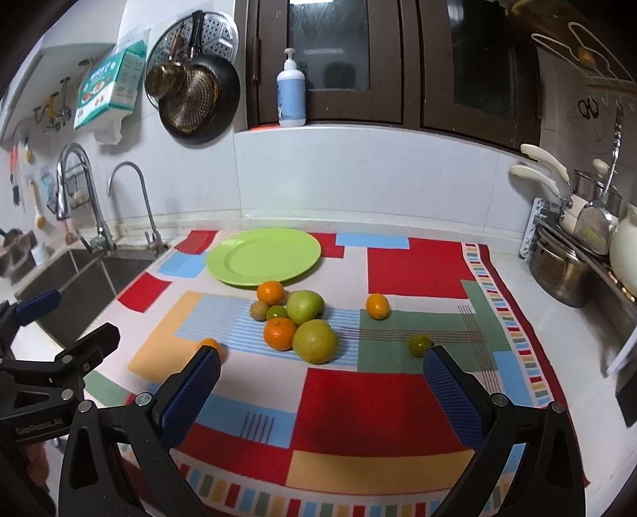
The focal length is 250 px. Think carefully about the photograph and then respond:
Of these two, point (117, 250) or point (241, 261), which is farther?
point (117, 250)

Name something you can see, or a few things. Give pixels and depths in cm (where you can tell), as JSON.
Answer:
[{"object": "white jug", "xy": [626, 249]}, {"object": "small green fruit", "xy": [420, 345], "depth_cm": 26.2}]

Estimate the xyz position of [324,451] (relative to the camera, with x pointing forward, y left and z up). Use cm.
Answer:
(18.0, -0.2, -16.2)

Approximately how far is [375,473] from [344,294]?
261 millimetres

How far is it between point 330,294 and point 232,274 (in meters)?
0.173

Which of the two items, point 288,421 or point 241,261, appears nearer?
point 288,421

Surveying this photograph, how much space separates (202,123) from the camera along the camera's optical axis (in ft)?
1.331

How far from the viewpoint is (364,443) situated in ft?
0.608

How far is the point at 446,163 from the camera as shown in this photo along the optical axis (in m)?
0.429

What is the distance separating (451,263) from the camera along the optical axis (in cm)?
44.7

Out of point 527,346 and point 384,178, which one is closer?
point 527,346

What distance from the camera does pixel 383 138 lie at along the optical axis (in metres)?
0.426

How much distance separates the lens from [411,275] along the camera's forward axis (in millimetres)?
419

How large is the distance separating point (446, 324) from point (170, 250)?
1.857 ft

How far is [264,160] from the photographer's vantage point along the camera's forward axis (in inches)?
19.05

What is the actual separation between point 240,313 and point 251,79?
20.51 inches

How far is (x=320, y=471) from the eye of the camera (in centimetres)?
16.3

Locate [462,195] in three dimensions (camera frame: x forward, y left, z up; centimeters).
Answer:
(46.0, -30.9, 17.2)
